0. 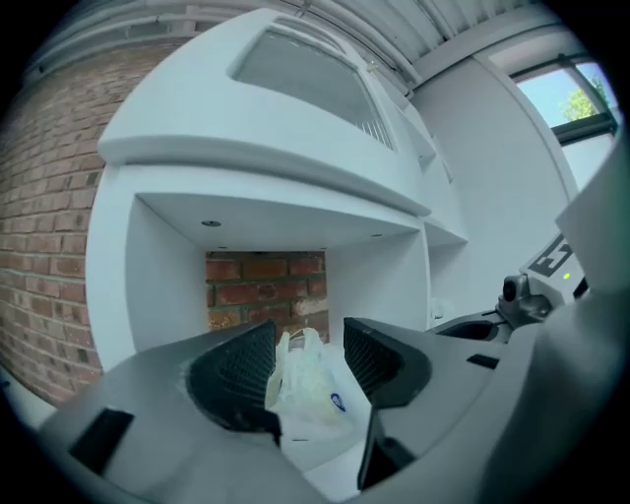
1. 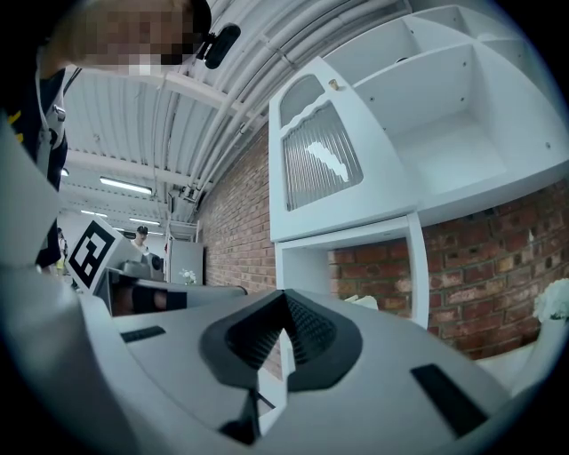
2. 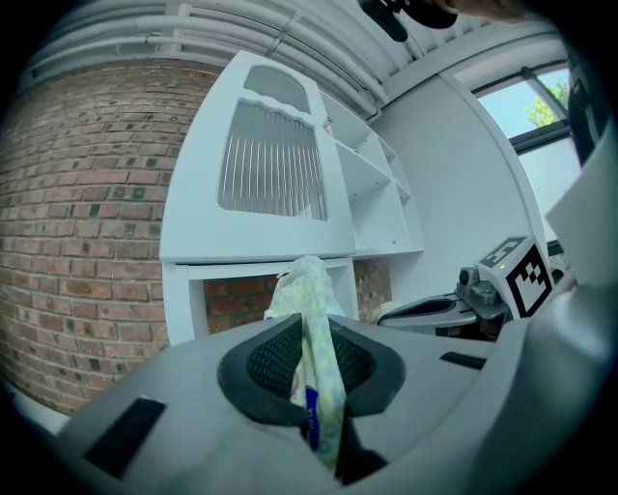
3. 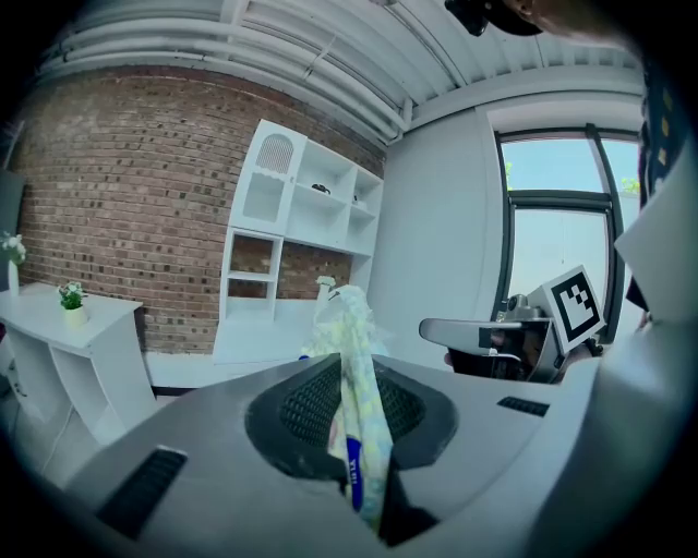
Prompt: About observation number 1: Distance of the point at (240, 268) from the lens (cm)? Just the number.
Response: 109.6

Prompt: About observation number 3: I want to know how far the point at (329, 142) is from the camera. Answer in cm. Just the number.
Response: 127.2

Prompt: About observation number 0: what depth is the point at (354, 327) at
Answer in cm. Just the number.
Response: 8.1

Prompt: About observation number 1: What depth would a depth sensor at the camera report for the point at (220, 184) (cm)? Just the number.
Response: 194.1

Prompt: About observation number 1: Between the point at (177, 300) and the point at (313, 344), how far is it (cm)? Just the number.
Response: 10.5

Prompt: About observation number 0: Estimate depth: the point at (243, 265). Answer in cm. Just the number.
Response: 34.3

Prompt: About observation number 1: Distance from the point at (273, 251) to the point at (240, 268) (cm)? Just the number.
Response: 46.4

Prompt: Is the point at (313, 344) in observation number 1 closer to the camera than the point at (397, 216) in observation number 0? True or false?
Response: true

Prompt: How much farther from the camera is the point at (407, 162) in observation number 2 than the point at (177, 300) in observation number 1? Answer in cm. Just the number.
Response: 91.2

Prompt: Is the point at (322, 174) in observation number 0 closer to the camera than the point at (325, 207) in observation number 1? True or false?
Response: true

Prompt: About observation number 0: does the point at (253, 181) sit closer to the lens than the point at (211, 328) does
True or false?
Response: true

